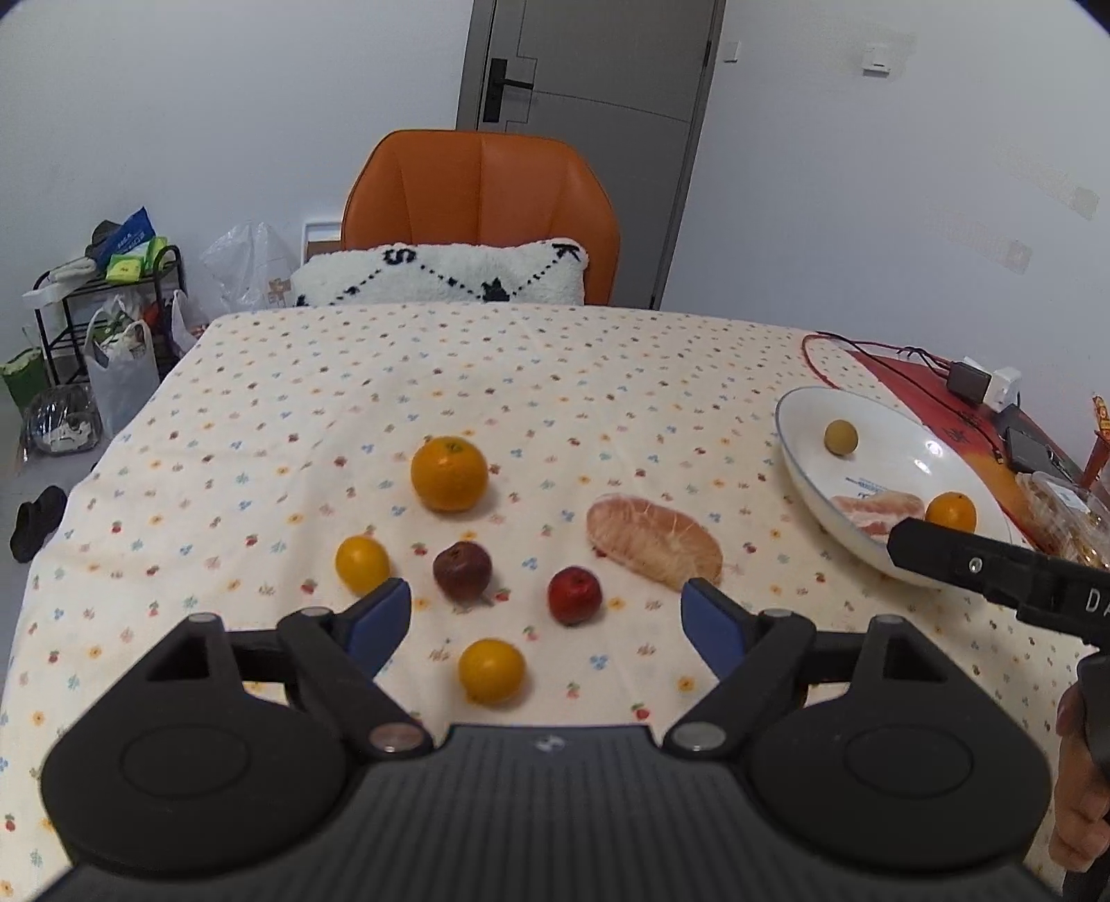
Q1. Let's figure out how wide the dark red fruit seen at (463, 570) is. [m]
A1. 0.026

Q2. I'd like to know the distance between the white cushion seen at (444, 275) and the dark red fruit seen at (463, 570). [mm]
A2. 628

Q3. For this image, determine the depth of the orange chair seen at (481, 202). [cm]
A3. 83.2

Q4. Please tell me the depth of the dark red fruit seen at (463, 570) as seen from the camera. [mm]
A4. 211

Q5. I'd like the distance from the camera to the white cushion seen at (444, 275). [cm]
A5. 73.2

